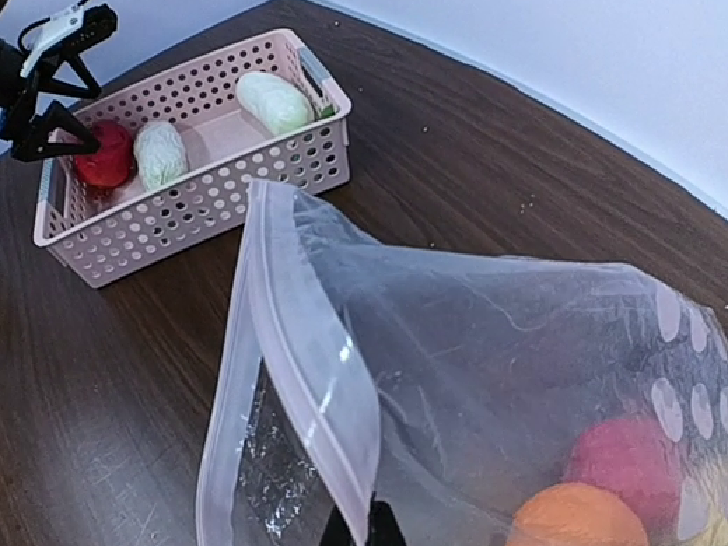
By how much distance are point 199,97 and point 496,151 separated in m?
0.34

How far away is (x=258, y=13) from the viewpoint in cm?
72.9

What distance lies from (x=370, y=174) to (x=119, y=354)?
0.917 feet

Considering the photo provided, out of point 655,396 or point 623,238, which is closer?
point 655,396

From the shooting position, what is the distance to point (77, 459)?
30.6 cm

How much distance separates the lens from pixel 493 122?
0.47 m

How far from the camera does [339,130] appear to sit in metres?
0.38

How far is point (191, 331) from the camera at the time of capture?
36.6cm

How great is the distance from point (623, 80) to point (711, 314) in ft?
0.84

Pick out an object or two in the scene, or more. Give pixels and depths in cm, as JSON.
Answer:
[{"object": "orange food", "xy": [578, 543], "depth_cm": 24.0}]

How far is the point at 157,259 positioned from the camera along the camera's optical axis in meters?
0.41

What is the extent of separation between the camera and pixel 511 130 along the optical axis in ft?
1.52

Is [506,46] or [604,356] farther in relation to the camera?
[506,46]

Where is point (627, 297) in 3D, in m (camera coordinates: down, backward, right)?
(0.019, -0.330, 0.205)

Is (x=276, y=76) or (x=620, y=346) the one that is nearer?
(x=620, y=346)

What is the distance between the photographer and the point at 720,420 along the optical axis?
0.874 feet

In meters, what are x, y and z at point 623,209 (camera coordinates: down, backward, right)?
(-0.058, -0.388, 0.237)

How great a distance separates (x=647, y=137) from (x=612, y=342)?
0.26 metres
